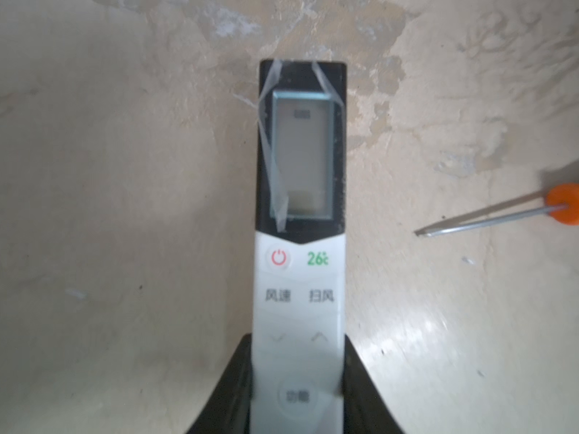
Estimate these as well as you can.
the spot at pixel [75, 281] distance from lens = 113 millimeters.
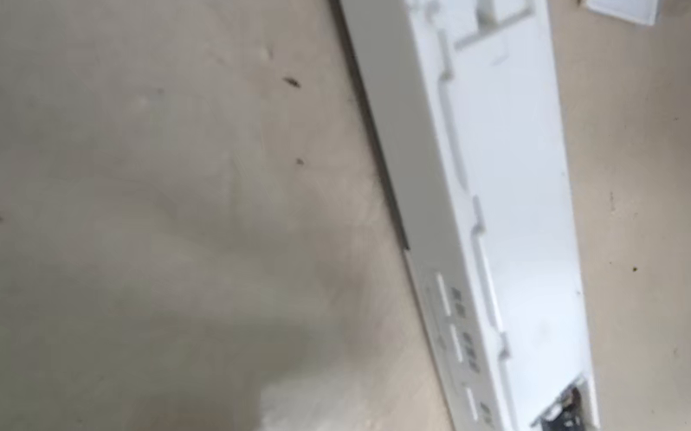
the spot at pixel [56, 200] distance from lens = 86 millimeters.
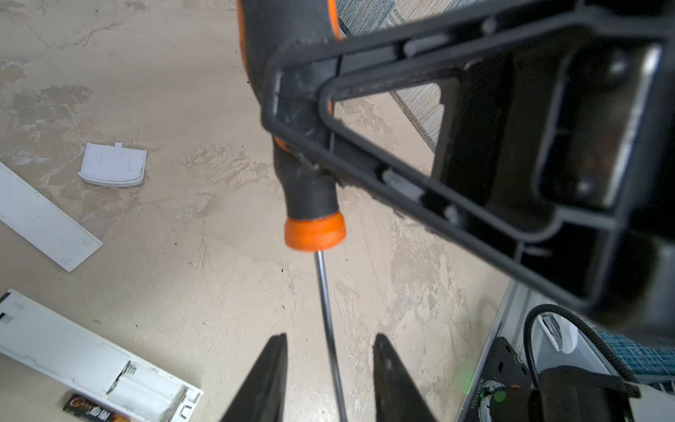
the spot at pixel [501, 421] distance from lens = 340 millimeters.
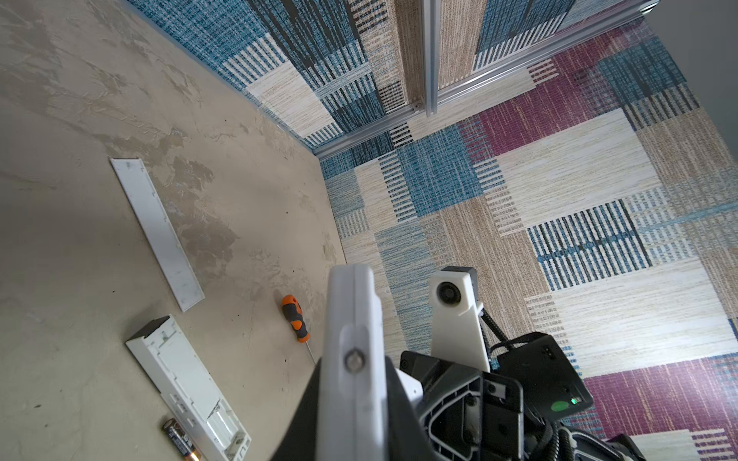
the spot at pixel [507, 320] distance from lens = 685 millimeters.
